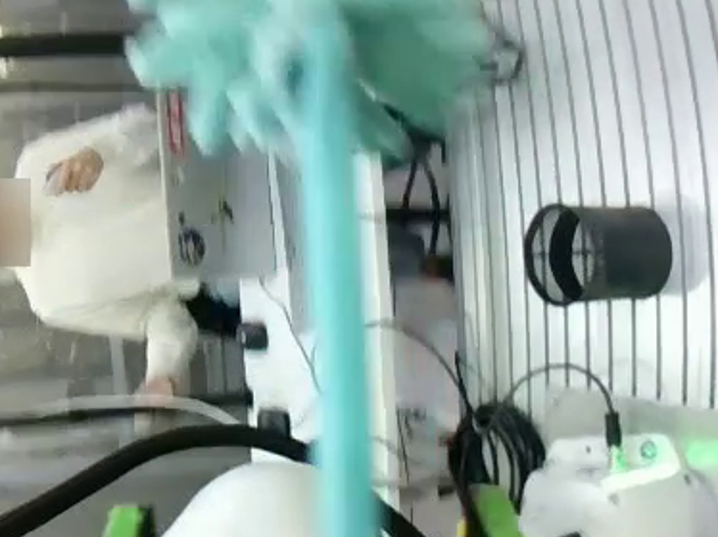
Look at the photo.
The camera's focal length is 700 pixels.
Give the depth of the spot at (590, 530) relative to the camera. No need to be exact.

45 cm

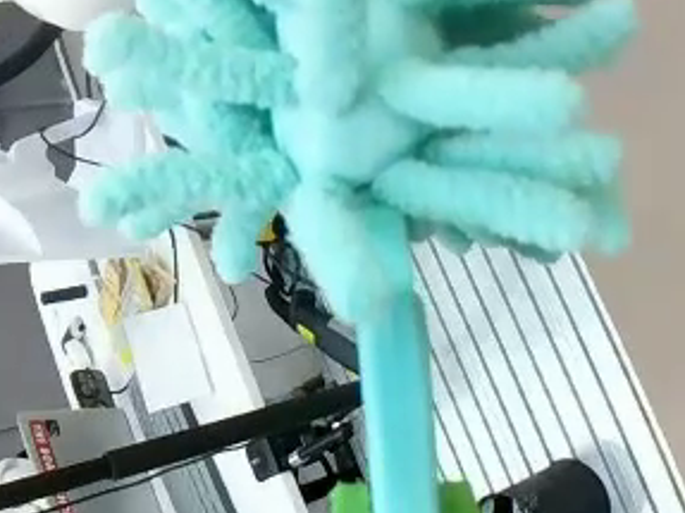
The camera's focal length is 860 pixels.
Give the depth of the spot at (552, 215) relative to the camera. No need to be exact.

11 cm

